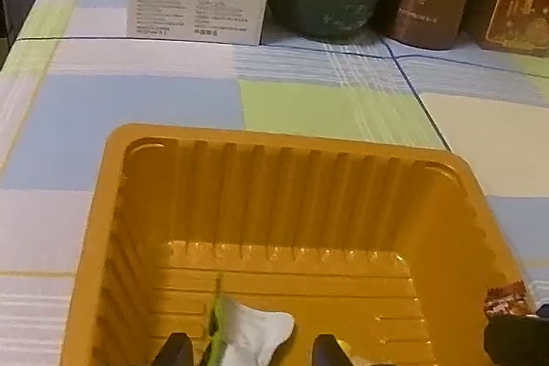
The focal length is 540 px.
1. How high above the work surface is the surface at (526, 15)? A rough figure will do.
It's 59 millimetres up.
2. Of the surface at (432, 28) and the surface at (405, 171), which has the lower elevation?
The surface at (432, 28) is lower.
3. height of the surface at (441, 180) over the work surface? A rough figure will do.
It's 52 millimetres up.
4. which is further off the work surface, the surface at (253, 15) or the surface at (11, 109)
The surface at (253, 15) is higher.
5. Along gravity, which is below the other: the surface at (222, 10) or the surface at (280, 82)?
The surface at (280, 82) is lower.
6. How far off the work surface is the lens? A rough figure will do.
The camera is at 241 millimetres.
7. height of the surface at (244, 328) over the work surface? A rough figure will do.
It's 15 millimetres up.
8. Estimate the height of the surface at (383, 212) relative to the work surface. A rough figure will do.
Its height is 26 millimetres.
